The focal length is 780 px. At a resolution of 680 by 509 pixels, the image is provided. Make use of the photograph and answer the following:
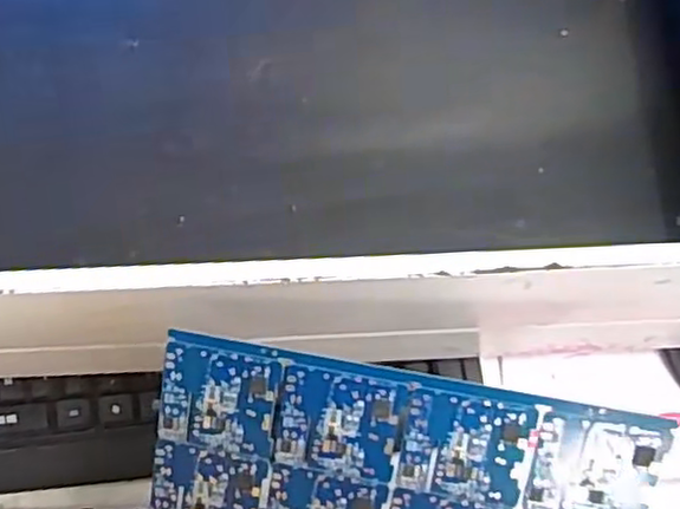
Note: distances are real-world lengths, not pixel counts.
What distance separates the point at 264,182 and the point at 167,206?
5.0cm

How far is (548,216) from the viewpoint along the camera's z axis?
1.304 feet

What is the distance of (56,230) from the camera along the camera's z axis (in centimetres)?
38.0

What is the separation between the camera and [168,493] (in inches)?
12.22

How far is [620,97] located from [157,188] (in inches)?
9.60

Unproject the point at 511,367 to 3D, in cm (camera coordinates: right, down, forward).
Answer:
(10.3, 7.0, 47.4)

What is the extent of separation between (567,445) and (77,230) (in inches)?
9.71

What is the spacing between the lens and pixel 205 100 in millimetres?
413

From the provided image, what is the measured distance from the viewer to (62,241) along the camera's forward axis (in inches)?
14.83

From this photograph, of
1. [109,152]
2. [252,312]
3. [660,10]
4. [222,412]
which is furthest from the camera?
[660,10]

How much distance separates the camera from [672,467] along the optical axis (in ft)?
1.579

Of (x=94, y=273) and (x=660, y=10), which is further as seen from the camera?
(x=660, y=10)

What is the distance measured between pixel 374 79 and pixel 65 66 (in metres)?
0.164

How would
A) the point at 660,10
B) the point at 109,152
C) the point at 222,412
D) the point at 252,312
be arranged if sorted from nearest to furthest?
the point at 222,412 → the point at 252,312 → the point at 109,152 → the point at 660,10

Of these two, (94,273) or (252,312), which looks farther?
(252,312)

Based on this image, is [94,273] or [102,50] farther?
[102,50]

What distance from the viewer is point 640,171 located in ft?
1.349

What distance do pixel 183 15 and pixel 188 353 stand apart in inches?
8.66

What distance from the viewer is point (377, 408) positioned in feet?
0.971

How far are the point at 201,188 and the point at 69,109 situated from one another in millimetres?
85

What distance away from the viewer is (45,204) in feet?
1.268

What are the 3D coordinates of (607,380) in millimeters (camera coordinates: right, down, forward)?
(160, 77, 475)

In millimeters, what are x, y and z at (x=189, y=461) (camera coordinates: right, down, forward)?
(-62, 85, 308)
